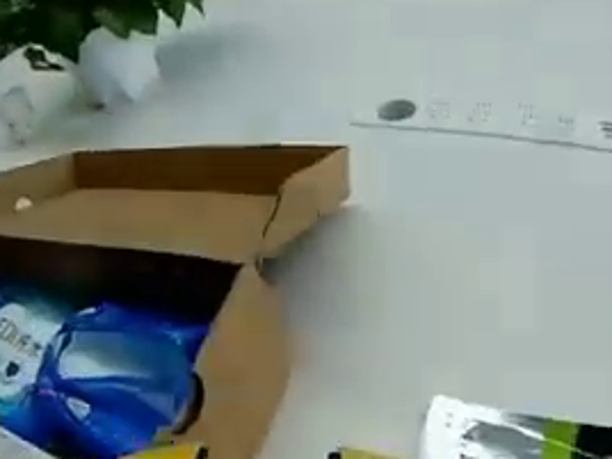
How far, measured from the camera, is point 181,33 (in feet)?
3.049

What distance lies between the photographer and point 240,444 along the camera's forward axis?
22.5 centimetres

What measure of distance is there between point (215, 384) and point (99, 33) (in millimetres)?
598

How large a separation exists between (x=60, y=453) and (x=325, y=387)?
0.172 meters

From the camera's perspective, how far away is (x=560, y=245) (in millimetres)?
304

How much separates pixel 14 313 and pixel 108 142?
323mm

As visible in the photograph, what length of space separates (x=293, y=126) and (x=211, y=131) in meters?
0.104

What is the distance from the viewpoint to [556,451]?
204 millimetres

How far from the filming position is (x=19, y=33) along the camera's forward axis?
56.4cm

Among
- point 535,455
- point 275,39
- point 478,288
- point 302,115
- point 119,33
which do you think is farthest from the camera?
point 275,39

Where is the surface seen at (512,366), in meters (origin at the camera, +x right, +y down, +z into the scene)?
(0.119, 0.078, 0.250)

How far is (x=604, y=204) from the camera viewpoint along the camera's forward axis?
1.050 feet

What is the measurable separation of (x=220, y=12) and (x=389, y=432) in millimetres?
969

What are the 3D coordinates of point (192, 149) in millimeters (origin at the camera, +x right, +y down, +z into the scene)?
(-98, -70, 411)

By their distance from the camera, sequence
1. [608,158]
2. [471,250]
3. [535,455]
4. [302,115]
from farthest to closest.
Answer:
[302,115] → [608,158] → [471,250] → [535,455]

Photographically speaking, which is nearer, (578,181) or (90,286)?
(90,286)

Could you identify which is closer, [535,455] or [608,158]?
[535,455]

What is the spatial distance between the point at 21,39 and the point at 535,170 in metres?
0.678

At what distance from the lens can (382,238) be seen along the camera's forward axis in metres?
0.352

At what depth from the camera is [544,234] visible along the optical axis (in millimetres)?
316

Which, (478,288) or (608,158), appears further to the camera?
(608,158)

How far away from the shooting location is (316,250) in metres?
0.359

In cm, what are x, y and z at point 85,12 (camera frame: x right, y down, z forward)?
(-28.9, -29.1, 54.8)
